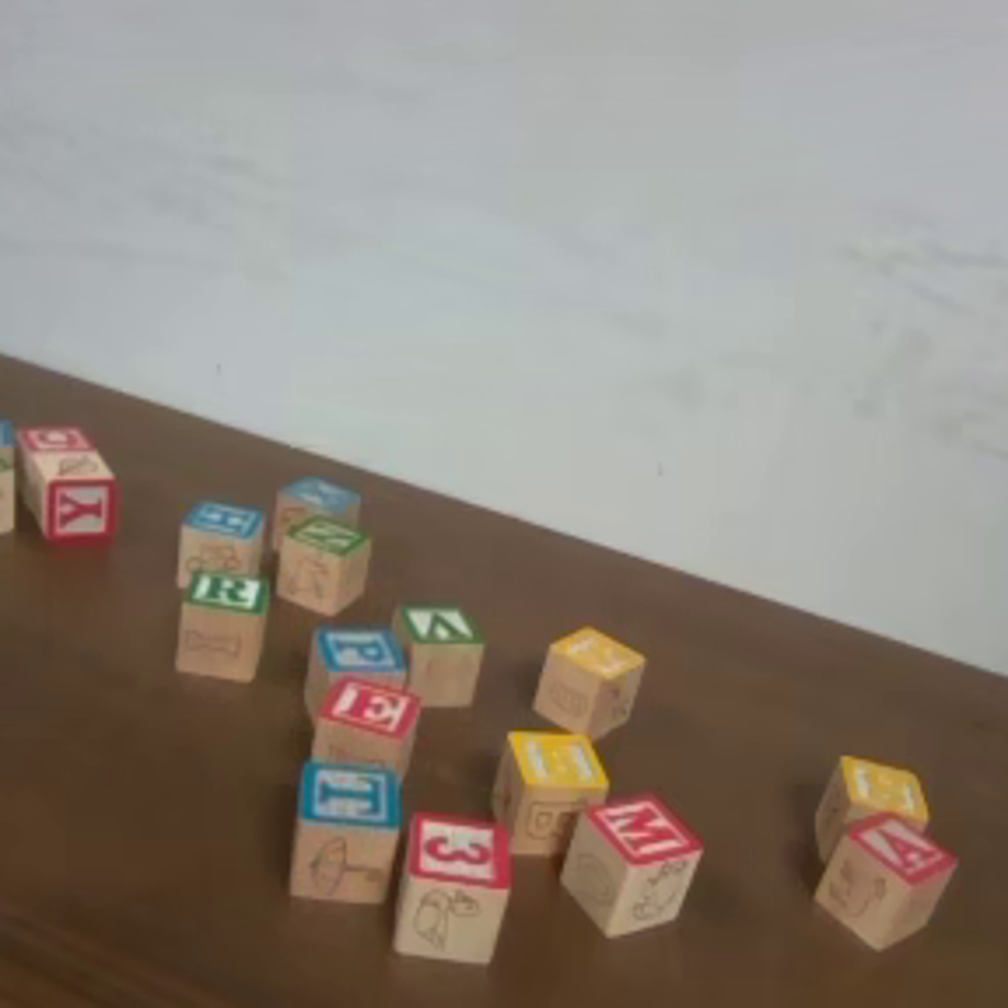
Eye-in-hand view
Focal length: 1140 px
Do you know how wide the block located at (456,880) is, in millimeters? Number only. 30
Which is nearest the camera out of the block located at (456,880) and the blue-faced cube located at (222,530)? block
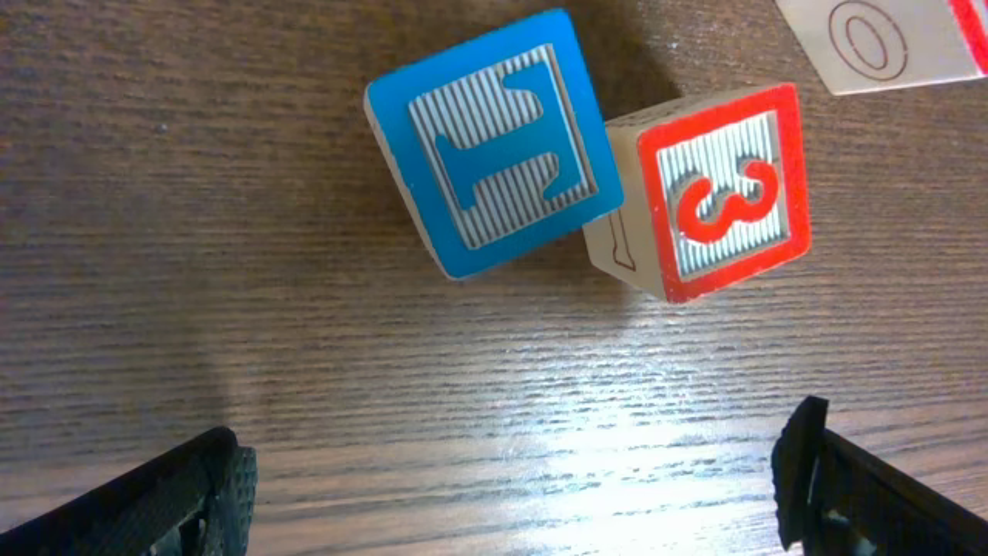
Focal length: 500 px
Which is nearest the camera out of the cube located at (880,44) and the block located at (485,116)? block
